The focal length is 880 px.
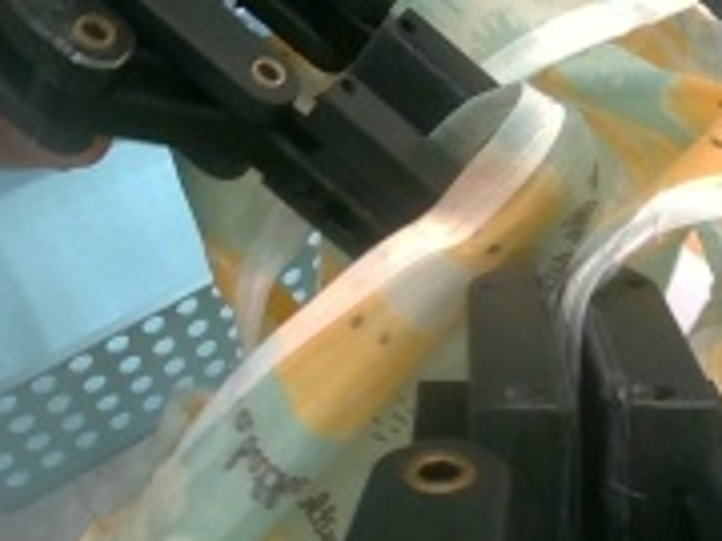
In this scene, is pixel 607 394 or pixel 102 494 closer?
pixel 607 394

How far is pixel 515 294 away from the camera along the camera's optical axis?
99 millimetres

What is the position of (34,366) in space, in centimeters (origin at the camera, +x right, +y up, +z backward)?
(-11.7, -3.5, -33.3)

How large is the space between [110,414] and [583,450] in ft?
1.062

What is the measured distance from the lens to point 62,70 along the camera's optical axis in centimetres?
11.9

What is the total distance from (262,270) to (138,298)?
0.289m

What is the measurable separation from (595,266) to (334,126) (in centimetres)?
3.7

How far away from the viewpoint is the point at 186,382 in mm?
391

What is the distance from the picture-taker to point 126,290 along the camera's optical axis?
459 mm

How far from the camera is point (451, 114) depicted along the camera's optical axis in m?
0.128

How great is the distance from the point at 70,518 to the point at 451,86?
316mm

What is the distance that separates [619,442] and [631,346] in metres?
0.014

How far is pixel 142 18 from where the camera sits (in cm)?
12.7

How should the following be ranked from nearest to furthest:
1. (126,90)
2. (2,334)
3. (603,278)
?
(603,278) < (126,90) < (2,334)

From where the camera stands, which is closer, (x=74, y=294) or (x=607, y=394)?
(x=607, y=394)

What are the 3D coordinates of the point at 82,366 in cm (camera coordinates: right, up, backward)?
(-10.4, -3.7, -34.6)

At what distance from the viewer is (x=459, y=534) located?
61mm

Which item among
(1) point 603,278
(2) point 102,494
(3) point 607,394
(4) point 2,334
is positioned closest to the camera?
(3) point 607,394

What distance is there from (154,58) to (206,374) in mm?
278

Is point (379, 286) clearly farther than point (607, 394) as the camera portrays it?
Yes

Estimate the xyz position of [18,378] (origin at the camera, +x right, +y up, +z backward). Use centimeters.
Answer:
(-12.2, -3.9, -33.1)

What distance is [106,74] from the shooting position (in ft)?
0.393

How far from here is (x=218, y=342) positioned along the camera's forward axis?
384mm
